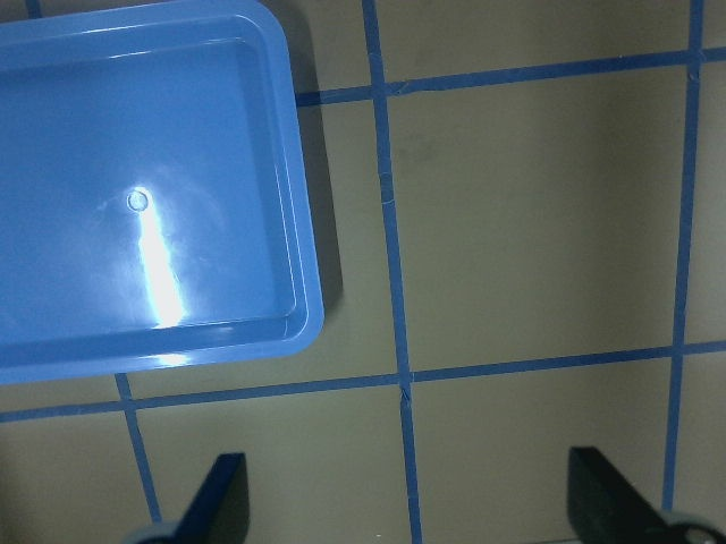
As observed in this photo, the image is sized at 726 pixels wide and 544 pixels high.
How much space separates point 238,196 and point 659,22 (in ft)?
1.12

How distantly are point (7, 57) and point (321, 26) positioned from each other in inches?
8.91

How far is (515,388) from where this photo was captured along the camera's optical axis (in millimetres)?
465

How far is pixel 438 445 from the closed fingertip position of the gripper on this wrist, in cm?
34.0

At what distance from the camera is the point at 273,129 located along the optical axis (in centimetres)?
40.0

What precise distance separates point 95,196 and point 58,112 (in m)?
0.07

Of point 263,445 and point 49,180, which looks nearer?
point 49,180

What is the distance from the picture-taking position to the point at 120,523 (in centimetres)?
50.1

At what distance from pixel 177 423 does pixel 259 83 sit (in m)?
0.30

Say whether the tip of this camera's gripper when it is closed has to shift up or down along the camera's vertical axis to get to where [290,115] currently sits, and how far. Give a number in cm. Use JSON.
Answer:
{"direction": "up", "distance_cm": 16.9}

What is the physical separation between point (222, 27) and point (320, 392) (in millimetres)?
300

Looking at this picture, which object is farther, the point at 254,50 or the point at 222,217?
the point at 222,217

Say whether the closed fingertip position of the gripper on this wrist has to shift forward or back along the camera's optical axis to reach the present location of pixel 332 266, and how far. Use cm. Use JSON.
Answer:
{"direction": "forward", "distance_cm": 27.4}

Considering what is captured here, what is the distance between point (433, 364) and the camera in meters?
0.46

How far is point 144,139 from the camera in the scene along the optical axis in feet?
1.33

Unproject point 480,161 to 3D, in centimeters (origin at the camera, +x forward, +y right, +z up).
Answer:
(41.2, 9.0, 8.7)

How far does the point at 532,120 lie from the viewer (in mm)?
404

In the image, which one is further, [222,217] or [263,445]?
[263,445]

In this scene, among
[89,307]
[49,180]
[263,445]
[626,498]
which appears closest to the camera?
[626,498]

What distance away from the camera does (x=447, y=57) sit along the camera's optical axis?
1.286ft

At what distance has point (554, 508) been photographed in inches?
19.66

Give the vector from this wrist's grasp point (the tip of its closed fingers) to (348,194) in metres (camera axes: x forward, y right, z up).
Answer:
(0.258, -0.025, 0.119)

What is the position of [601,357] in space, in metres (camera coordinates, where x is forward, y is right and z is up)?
(0.458, 0.205, -0.074)

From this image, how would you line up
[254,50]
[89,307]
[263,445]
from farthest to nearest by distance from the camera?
[263,445] → [89,307] → [254,50]

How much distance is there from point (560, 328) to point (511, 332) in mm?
42

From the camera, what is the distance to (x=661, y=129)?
1.333ft

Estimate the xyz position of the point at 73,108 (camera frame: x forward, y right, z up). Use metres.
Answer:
(0.399, -0.222, 0.124)
